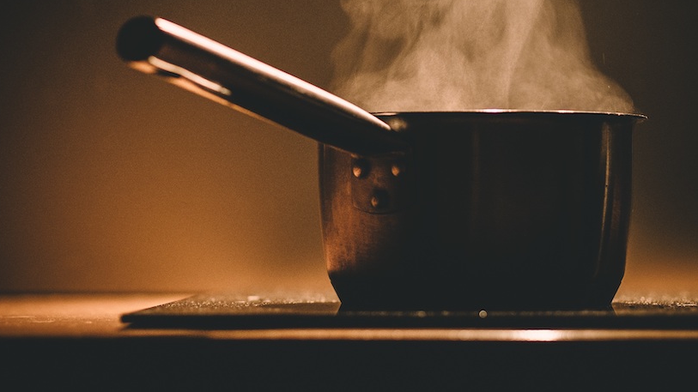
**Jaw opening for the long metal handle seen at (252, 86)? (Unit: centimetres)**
2.5

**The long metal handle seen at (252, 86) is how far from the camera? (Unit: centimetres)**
61.3

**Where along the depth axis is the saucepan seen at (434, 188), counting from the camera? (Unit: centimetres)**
68.8

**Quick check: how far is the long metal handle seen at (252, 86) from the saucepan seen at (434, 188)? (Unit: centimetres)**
12.7

